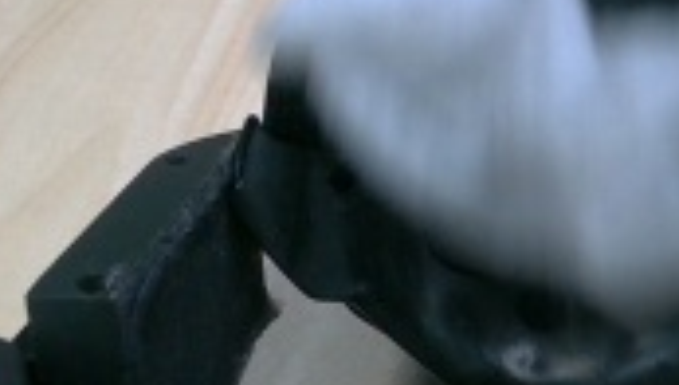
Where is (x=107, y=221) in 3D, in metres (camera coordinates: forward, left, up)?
(0.080, 0.020, -0.002)

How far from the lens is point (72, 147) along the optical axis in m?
0.161

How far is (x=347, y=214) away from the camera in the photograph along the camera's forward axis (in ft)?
0.274

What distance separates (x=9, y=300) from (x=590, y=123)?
0.113 m

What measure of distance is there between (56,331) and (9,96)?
0.369ft

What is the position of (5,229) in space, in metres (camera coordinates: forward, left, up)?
(0.157, 0.056, -0.006)

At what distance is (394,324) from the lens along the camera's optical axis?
3.25 inches

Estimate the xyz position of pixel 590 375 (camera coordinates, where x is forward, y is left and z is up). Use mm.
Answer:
(89, -27, -19)

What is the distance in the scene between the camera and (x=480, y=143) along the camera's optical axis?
0.243ft

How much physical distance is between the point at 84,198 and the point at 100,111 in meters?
0.018

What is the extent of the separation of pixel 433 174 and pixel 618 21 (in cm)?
2.0

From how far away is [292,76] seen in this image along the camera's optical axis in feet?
0.242

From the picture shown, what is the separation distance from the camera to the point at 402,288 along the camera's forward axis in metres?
0.081

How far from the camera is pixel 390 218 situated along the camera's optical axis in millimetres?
81

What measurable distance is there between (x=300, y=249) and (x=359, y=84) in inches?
0.88

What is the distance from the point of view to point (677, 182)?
0.224 feet

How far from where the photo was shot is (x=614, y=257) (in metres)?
0.070
